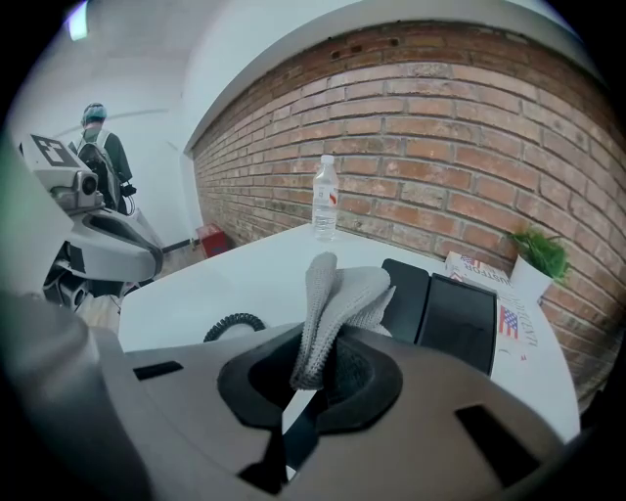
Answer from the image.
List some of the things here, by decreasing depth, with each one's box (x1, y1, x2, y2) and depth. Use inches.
red box: [197, 223, 229, 258], 43.1 in
clear plastic bottle: [312, 155, 339, 241], 13.5 in
black coiled cord: [203, 313, 265, 342], 6.6 in

